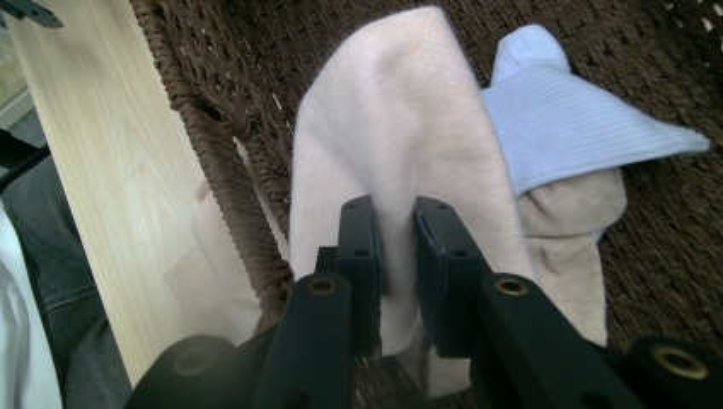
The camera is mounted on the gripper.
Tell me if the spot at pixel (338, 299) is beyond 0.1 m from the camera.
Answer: no
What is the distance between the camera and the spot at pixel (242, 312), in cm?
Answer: 24.9 cm
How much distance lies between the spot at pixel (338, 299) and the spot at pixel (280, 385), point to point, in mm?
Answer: 20 mm
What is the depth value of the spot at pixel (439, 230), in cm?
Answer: 8.6 cm
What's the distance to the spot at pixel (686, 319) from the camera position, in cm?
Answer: 19.8 cm
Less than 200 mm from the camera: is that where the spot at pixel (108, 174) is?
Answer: no
